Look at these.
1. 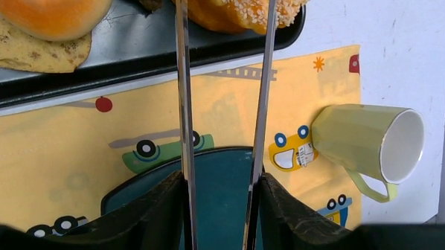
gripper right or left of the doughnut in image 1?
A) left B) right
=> B
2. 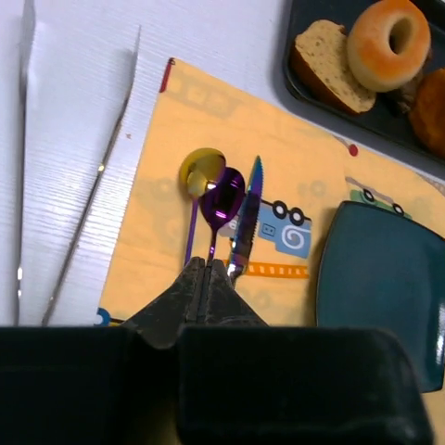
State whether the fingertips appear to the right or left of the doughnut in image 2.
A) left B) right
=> A
